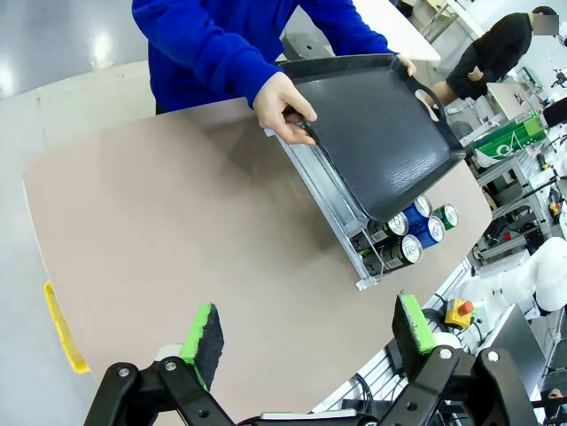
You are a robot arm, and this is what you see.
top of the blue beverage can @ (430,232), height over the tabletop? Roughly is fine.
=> roughly 149 millimetres
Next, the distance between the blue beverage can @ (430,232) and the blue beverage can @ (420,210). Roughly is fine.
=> roughly 45 millimetres
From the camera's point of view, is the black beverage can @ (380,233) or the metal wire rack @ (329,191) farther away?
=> the metal wire rack
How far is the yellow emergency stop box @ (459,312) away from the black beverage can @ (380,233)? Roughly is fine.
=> roughly 510 millimetres
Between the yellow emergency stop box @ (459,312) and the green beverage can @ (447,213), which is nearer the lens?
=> the green beverage can
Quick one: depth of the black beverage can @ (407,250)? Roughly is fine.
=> roughly 525 millimetres
